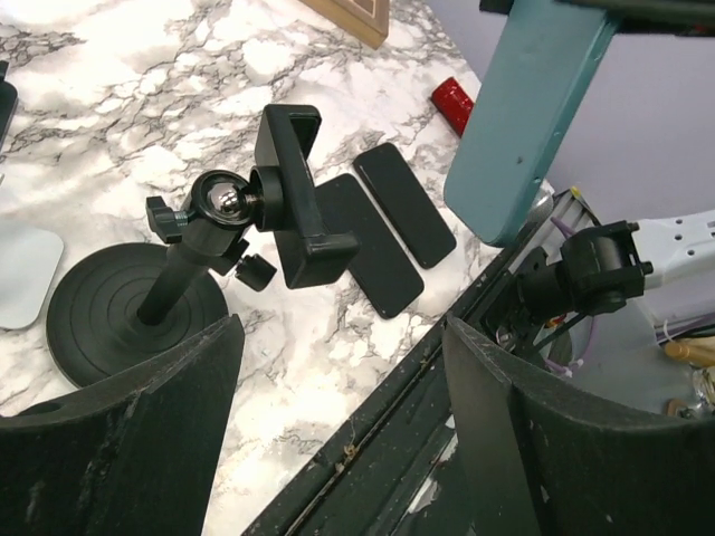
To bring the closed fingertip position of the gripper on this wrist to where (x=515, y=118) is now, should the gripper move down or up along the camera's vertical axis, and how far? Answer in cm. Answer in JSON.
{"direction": "up", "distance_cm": 8.1}

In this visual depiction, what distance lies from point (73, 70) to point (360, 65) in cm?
32.4

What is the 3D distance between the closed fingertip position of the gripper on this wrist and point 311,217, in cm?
4.4

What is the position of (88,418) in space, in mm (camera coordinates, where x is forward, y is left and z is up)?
(68, 43, -23)

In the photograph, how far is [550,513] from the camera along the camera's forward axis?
6.9cm

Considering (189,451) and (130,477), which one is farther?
(189,451)

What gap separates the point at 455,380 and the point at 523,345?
423mm

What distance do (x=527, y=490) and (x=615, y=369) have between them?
657mm

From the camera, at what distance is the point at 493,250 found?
56.8 cm

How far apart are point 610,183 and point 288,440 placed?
66.7cm

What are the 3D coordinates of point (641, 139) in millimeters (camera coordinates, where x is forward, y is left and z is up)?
(660, -429, 205)

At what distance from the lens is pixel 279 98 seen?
17.64 inches

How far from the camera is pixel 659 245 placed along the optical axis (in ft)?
1.378

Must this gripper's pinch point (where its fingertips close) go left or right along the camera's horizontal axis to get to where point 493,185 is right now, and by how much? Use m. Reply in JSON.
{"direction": "right", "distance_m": 0.062}

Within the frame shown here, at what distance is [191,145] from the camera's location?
37.1 centimetres

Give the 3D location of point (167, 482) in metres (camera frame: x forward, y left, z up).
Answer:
(0.093, 0.041, -0.045)

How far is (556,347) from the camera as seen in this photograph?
566 millimetres

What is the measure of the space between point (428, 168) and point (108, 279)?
0.391 m

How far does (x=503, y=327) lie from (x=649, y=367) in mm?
357

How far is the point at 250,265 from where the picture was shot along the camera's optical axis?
0.208 meters

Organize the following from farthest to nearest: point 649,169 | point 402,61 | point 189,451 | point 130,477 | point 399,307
1. point 649,169
2. point 402,61
3. point 399,307
4. point 189,451
5. point 130,477

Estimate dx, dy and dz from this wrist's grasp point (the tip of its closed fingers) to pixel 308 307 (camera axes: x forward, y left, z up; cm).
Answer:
(23.2, 3.8, -1.1)

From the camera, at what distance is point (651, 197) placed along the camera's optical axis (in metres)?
0.691

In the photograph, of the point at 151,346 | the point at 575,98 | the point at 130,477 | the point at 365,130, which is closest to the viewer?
the point at 130,477

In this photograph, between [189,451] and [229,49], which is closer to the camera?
[189,451]

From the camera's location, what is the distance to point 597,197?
740 millimetres

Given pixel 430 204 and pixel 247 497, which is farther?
pixel 430 204
